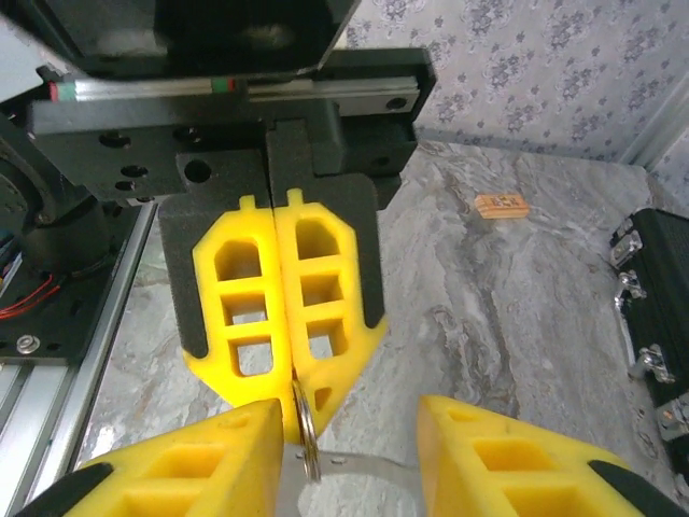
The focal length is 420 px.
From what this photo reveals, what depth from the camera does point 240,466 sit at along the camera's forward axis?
0.210 ft

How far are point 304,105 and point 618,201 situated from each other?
0.63m

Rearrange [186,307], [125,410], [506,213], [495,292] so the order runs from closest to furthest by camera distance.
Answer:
1. [186,307]
2. [125,410]
3. [495,292]
4. [506,213]

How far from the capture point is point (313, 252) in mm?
113

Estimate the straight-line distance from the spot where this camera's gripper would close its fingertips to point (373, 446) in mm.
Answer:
230

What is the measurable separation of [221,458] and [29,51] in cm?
30.5

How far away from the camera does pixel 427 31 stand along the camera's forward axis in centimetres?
54.2

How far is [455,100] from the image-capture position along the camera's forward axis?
61.9 cm

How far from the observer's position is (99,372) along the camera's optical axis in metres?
0.31

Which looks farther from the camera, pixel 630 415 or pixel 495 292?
pixel 495 292

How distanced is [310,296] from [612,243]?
498mm

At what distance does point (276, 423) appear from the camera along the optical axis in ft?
0.28

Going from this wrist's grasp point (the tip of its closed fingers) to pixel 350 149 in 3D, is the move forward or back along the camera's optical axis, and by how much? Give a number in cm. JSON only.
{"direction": "forward", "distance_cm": 3.5}

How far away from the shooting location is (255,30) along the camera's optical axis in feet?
0.23

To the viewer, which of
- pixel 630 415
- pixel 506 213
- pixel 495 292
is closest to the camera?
pixel 630 415

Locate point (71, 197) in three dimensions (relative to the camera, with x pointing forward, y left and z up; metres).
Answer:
(0.275, 0.181, 0.040)

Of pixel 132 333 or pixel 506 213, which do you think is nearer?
pixel 132 333

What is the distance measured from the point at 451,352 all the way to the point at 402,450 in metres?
0.10

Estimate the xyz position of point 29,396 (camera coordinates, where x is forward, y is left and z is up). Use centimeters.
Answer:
(28.2, 21.5, -9.4)

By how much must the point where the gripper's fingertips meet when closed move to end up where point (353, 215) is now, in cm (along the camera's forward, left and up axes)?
(1.3, -0.1, 4.6)

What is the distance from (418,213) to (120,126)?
418mm

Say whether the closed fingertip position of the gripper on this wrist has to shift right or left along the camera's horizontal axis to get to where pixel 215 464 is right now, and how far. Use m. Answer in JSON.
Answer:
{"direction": "left", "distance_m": 0.024}

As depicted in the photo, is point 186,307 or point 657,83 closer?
point 186,307

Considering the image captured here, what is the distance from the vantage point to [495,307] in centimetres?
41.2

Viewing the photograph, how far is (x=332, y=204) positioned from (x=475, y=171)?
0.52 meters

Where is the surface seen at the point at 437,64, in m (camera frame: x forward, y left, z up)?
(0.575, -0.126, 0.268)

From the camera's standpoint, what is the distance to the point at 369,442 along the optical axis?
0.30 meters
